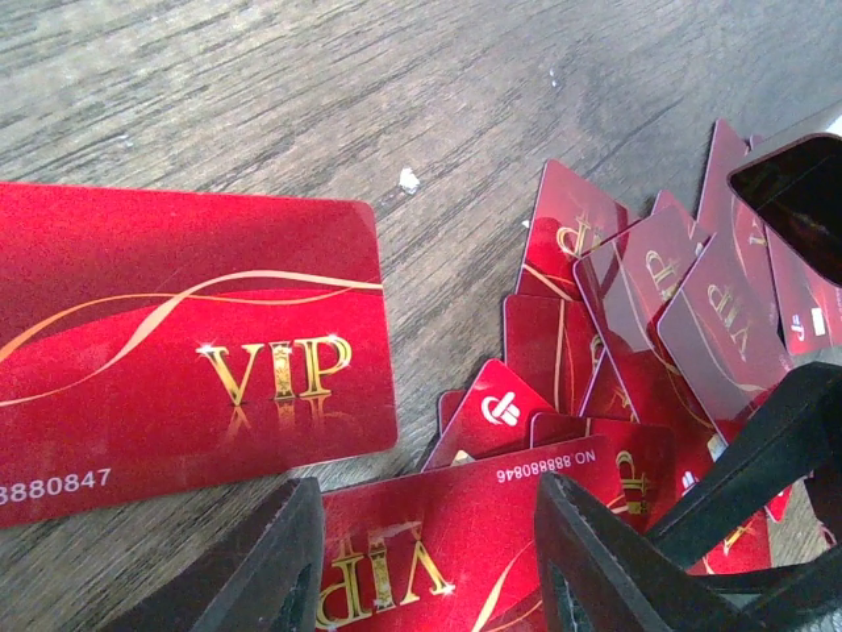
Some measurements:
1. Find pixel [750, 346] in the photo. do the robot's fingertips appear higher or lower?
Lower.
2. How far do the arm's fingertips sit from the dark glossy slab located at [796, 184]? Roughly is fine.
11 cm.
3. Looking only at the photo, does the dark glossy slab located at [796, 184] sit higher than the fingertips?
Yes.
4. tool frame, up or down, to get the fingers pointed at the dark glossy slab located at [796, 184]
Up.
